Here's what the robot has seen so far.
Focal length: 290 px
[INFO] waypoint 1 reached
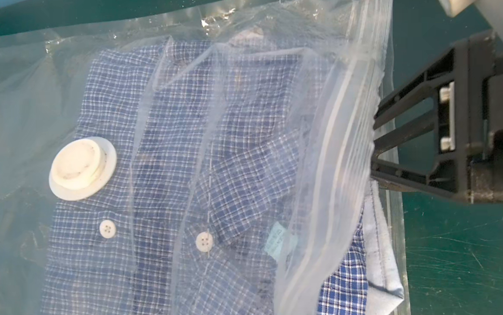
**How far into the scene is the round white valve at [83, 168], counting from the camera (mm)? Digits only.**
239

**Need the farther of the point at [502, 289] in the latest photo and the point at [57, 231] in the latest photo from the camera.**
point at [57, 231] in the latest photo

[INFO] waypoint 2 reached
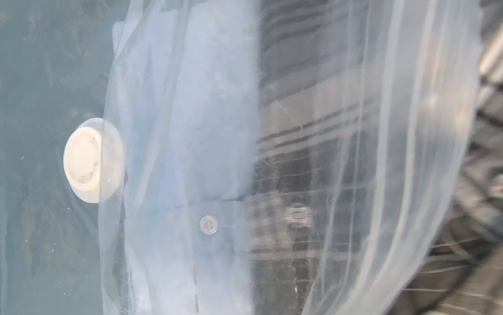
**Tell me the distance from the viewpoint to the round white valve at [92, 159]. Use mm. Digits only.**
205

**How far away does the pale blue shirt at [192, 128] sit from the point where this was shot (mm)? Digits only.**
181

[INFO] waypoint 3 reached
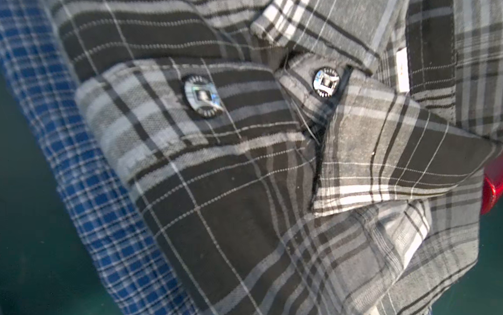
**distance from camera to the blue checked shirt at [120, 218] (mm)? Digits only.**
110

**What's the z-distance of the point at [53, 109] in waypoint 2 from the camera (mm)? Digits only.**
223

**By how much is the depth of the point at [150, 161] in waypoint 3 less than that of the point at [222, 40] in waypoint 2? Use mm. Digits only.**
97

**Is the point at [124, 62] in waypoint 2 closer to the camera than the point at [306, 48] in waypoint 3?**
Nope

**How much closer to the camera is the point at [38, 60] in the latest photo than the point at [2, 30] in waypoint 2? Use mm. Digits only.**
136

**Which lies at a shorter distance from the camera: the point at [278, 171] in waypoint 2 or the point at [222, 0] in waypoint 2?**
point at [278, 171] in waypoint 2

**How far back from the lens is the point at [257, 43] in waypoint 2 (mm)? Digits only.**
169

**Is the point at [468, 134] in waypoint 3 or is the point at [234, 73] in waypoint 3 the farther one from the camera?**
point at [468, 134] in waypoint 3

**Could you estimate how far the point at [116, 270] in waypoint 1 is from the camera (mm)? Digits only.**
226

